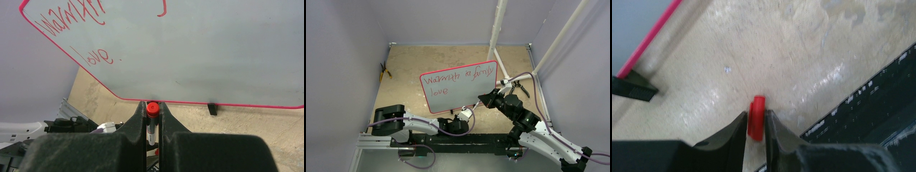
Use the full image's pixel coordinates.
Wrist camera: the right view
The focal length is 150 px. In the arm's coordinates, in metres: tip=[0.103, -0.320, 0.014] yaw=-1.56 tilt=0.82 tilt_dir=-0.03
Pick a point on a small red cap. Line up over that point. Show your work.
Small red cap: pixel (757, 107)
Spot straight below the gripper: (758, 112)
Gap right in the image ≈ -0.001 m
Gap up in the image ≈ 0.006 m
Image right, in the arm's axes = (cos(yaw), sin(yaw)) = (cos(-1.56), sin(-1.56)) = (0.011, -1.000)
Image up, in the arm's axes = (-sin(yaw), cos(yaw)) = (1.000, 0.011)
Move = gap right * image right + gap up * image up = -0.001 * (0.011, -1.000) + 0.006 * (1.000, 0.011) = (0.006, 0.001) m
Goal = tip + move = (0.103, -0.320) + (0.006, 0.001) = (0.109, -0.319) m
Length of the move = sqrt(0.006^2 + 0.001^2) = 0.006 m
Already lined up (within 0.02 m)? 0.006 < 0.02, so yes
